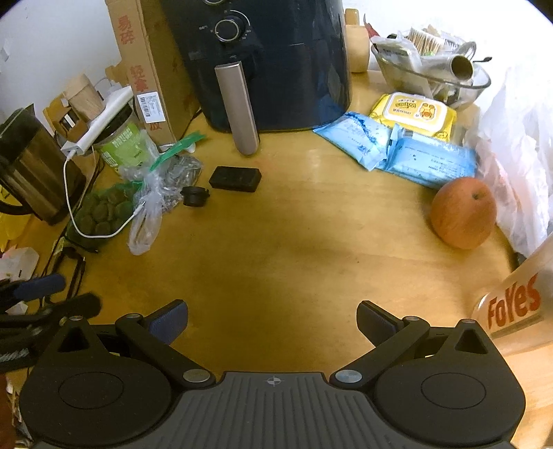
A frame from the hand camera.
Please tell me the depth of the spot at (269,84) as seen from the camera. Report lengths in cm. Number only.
30.8
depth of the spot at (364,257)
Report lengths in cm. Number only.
26.5
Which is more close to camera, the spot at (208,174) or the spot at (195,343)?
spot at (195,343)
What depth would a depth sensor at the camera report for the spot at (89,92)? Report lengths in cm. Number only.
28.1
